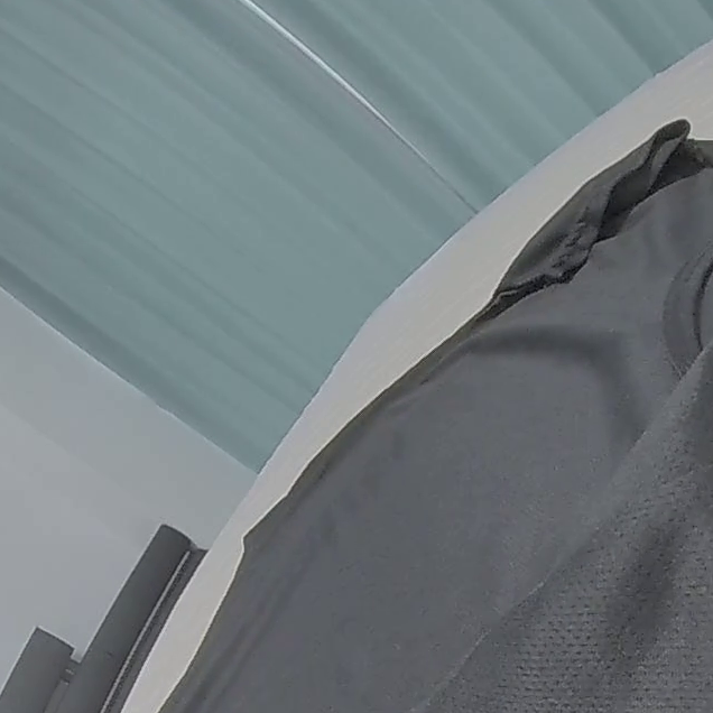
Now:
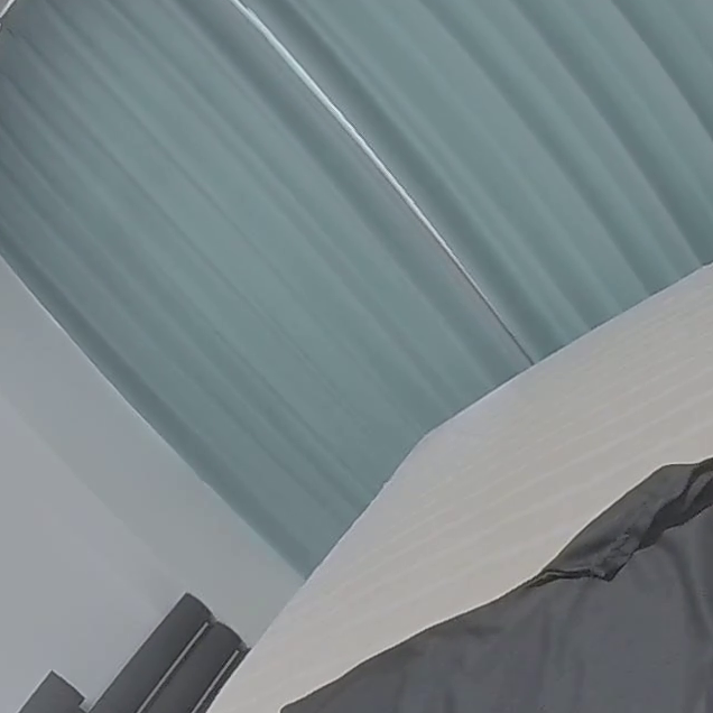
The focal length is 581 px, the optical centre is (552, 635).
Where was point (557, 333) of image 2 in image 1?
[501, 177]
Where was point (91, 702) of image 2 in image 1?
[81, 651]
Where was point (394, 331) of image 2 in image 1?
[329, 206]
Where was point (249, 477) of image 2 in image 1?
[207, 393]
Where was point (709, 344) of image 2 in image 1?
[657, 119]
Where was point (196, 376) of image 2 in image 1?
[134, 297]
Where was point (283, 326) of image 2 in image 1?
[213, 225]
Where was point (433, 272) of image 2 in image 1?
[361, 135]
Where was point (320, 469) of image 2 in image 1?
[278, 371]
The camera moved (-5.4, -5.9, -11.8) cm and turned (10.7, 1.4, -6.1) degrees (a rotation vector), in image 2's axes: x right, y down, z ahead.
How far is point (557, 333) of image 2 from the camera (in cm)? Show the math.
In image 1: (501, 177)
Lens distortion: too large to triangulate
Depth by eye ≈ 165.0 cm
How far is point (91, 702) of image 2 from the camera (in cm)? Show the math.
In image 1: (81, 651)
Lens distortion: too large to triangulate
Depth by eye ≈ 194.3 cm
